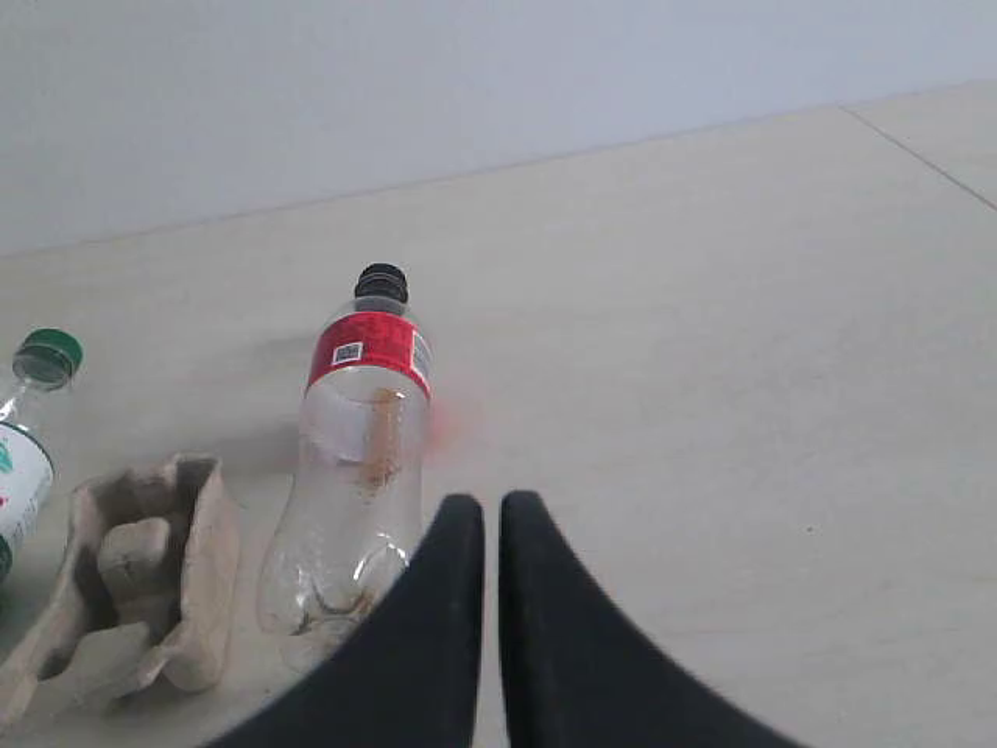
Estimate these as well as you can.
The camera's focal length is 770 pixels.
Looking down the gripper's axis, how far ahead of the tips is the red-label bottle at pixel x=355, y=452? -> Approximately 22.3 centimeters
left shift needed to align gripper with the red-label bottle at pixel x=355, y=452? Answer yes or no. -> Yes
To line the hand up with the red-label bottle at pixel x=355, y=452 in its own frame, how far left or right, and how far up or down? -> Left by 6.4 centimeters; down by 10.5 centimeters
